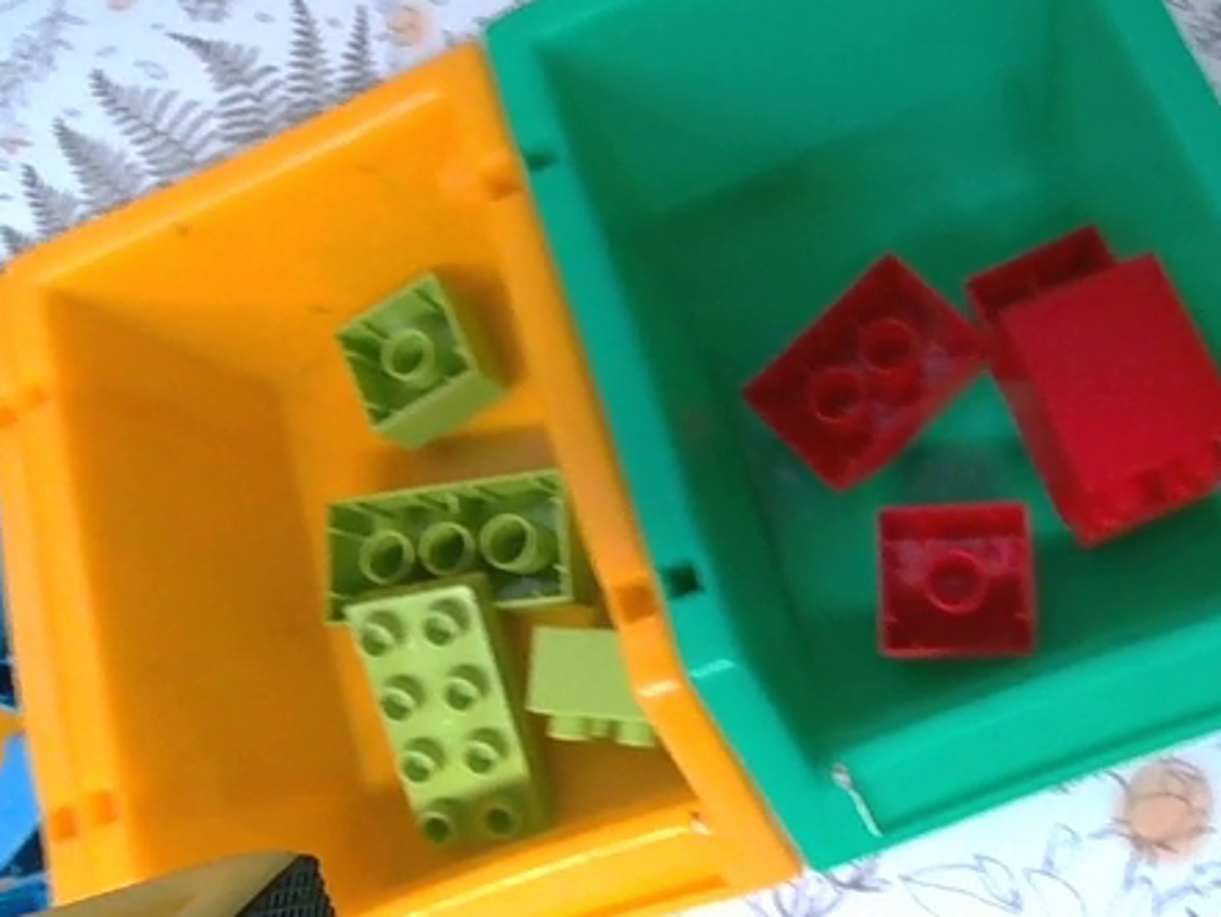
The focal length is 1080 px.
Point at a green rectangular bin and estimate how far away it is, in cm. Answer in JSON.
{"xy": [915, 56], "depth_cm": 26.0}
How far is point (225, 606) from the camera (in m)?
0.251
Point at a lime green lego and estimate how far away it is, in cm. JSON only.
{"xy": [418, 354], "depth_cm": 27.8}
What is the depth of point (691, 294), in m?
0.280
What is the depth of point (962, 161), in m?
0.271
